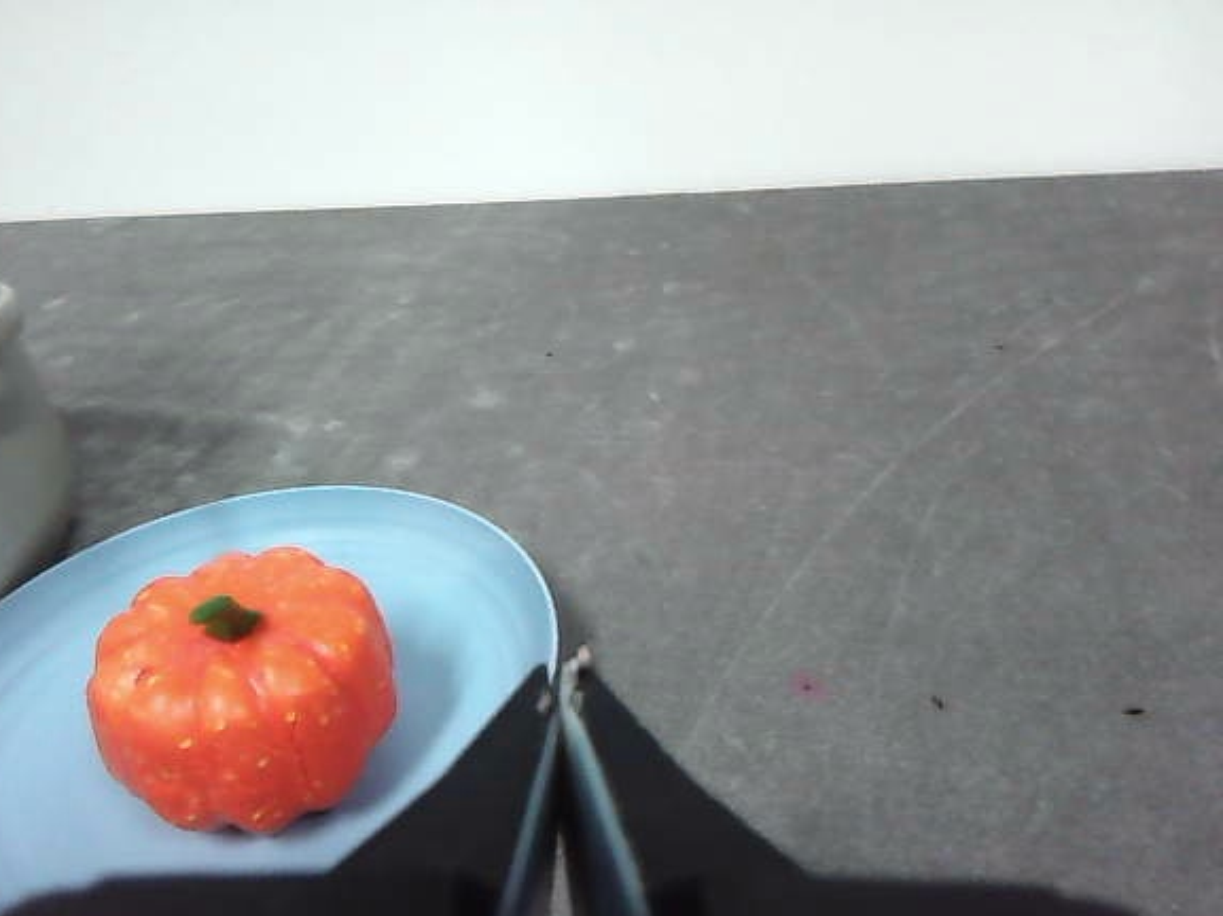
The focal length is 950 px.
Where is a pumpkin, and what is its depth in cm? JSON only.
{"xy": [240, 688], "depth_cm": 23.9}
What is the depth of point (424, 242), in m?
0.693
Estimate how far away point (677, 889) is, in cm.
6.9
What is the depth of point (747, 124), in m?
0.700
